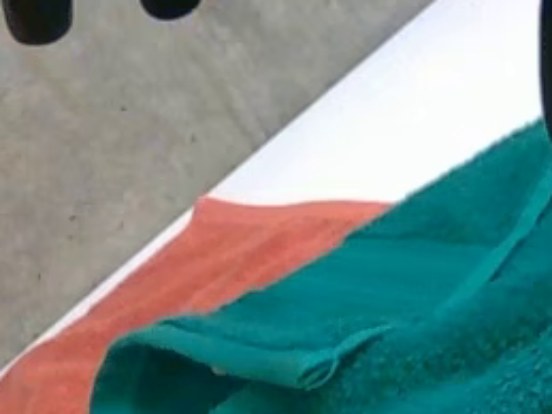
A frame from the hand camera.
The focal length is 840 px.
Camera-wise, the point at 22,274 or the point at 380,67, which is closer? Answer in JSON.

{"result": "point at 22,274"}

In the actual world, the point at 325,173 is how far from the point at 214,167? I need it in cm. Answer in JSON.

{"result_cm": 14.6}

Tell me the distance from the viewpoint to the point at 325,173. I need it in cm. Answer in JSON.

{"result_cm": 51.9}

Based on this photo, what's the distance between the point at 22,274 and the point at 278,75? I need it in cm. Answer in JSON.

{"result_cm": 24.9}

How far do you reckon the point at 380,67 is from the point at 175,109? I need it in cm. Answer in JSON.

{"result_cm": 15.8}

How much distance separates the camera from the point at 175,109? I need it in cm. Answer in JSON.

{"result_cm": 62.7}

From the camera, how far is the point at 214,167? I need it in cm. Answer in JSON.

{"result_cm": 64.4}

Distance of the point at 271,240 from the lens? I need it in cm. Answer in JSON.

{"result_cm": 44.3}

